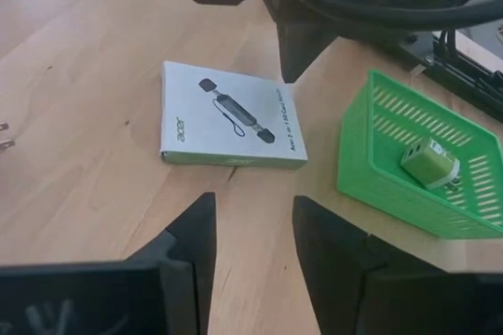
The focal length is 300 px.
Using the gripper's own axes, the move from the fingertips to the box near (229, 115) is 1 cm left, 1 cm up and 14 cm forward.
